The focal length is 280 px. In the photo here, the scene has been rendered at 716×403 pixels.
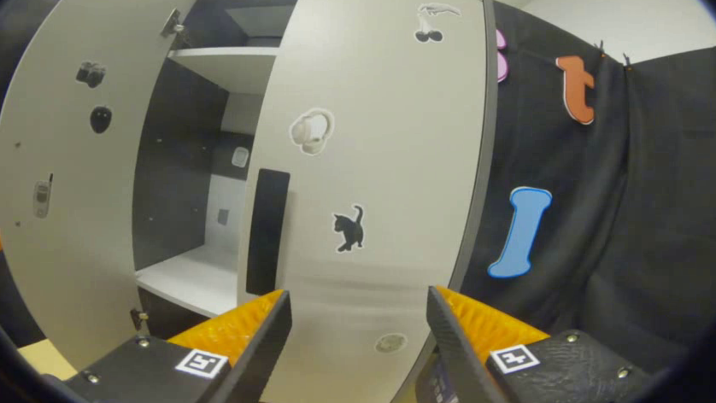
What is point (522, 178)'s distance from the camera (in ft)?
2.174

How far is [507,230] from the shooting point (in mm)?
690

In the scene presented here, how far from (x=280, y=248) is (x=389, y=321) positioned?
0.167 m

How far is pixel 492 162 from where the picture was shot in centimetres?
66.0

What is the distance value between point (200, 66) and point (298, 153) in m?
0.310

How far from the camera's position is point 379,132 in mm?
279

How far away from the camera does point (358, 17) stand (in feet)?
0.846

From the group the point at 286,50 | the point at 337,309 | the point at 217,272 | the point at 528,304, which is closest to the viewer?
the point at 286,50

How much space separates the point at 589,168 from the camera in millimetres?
643

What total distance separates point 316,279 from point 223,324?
7.57 inches

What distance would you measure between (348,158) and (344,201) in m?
0.052

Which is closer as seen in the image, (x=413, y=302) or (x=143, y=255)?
(x=413, y=302)

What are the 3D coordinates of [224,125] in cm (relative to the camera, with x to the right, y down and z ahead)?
(-30.1, -19.0, 53.9)

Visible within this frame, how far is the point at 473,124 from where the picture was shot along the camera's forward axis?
0.288 metres

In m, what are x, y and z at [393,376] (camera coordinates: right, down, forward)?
(0.053, 0.302, 0.332)

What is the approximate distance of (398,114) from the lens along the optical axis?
27.8cm

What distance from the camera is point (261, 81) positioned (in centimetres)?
44.4

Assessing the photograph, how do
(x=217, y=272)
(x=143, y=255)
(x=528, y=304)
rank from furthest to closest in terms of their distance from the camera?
(x=528, y=304) > (x=217, y=272) > (x=143, y=255)

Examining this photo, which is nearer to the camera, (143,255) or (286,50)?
(286,50)

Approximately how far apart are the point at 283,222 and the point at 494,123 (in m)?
0.278

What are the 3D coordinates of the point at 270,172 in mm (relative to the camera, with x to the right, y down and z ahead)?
(-91, -33, 272)

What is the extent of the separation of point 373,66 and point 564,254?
86.4cm
